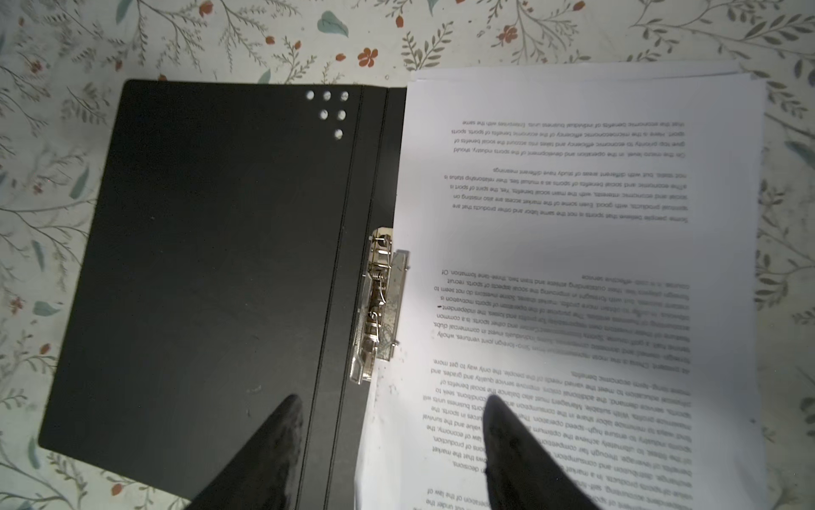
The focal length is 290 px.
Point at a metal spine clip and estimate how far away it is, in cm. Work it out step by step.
Position in the image: (377, 301)
Opposite edges: (357, 303), (399, 309)
Size in pixels = √((399 - 357)² + (309 - 303)²) = 42 px
Actual size ≈ 3.0 cm
Depth = focal length · actual size / size in pixels = 290 · 3.0 / 42 = 20.7 cm
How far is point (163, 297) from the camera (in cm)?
23.4
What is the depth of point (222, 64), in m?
0.255
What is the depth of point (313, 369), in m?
0.204
